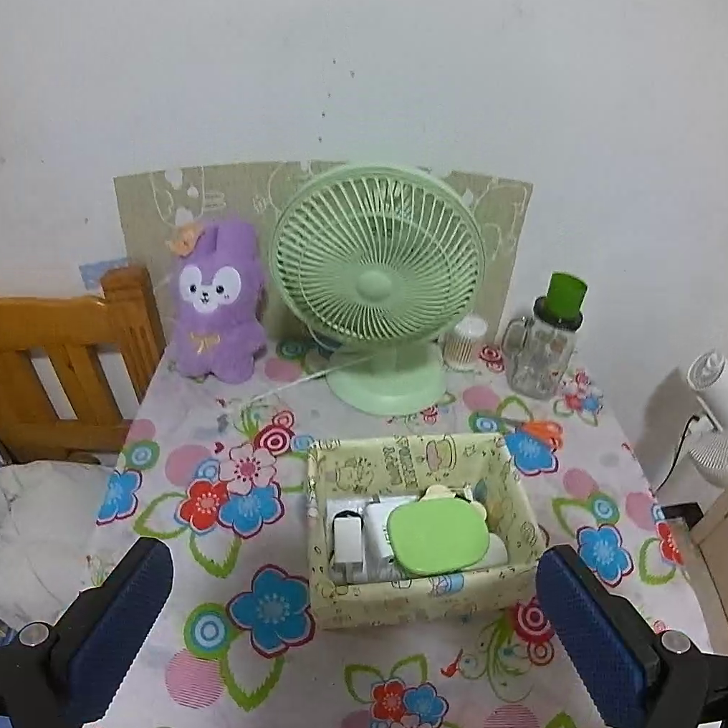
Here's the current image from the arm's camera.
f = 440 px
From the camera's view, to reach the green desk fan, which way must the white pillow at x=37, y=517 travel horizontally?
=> Right
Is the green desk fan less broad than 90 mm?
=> No
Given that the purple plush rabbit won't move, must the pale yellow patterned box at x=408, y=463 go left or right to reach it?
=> Left
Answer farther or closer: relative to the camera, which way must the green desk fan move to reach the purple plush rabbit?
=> Farther
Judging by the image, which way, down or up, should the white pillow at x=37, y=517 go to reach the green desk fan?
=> Up
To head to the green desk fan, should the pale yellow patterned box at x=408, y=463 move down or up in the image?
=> Up
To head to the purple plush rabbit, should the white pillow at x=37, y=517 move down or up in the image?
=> Up
